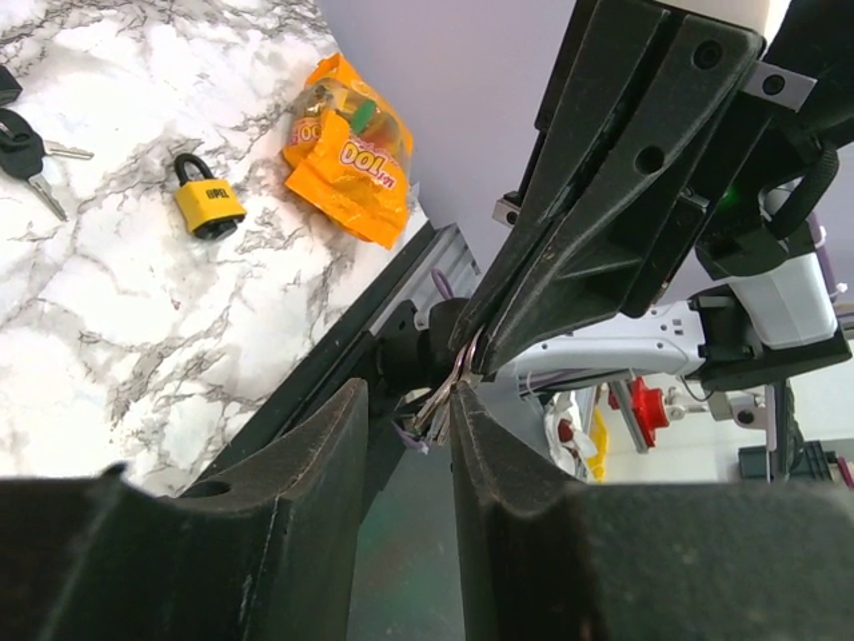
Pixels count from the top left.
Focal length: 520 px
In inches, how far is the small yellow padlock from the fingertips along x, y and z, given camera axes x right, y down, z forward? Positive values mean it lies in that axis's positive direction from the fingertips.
[-6.6, -4.4, 10.1]
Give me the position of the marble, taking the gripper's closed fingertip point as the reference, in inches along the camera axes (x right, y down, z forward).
[-7.8, -0.5, 8.8]
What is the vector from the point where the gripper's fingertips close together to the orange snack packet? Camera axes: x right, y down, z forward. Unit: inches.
[-3.0, -7.9, 15.0]
